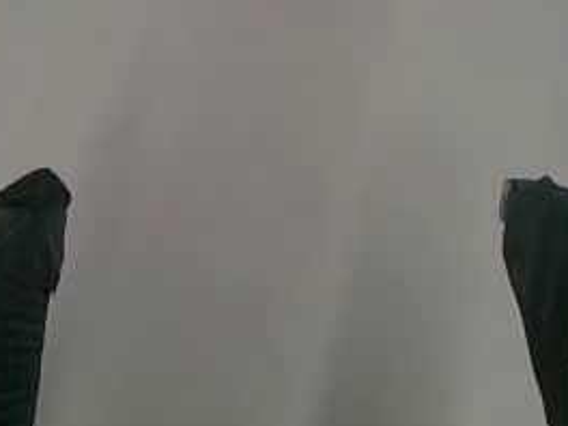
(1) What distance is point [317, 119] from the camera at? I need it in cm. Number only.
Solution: 20.3
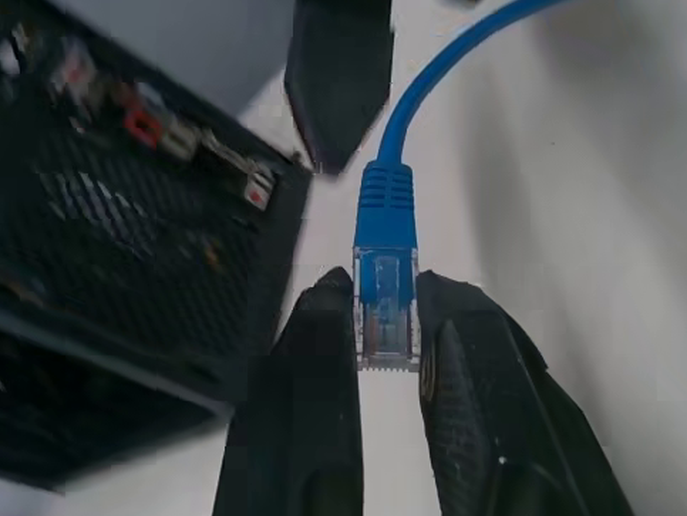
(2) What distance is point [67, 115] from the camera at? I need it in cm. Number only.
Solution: 29.0
